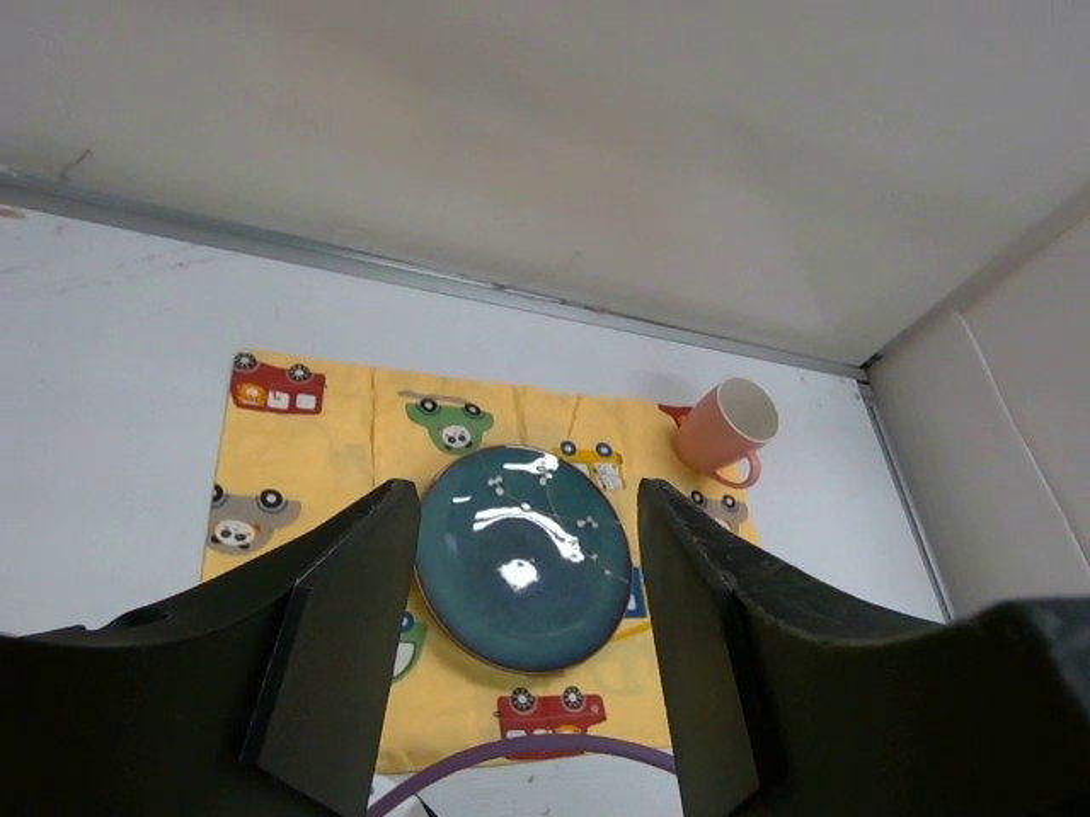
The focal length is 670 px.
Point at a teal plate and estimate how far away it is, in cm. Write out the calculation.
Pixel: (523, 562)
Endpoints: (523, 448), (523, 671)
Span in the image = 671 - 448 = 223 px
Real span ≈ 21.0 cm
Depth = focal length × real span / span in the image = 670 × 21.0 / 223 = 63.1 cm
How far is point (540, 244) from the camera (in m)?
0.75
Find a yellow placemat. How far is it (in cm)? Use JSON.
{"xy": [315, 429], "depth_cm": 60.4}
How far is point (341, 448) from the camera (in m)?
0.60
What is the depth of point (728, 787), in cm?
8.2
